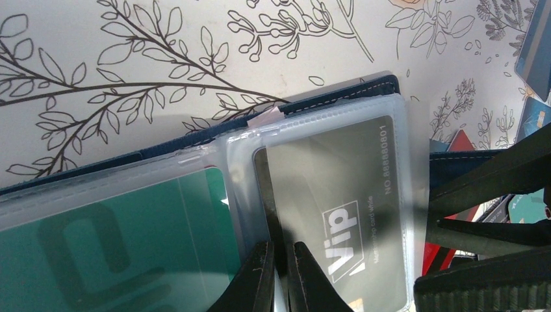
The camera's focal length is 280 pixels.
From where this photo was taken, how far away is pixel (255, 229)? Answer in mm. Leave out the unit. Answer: 89
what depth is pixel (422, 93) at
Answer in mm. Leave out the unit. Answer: 130
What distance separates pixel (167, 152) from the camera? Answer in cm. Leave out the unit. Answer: 8.0
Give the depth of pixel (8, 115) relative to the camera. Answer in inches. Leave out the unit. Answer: 2.5
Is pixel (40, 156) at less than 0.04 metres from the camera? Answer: No.
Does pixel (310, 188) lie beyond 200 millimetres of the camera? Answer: No.
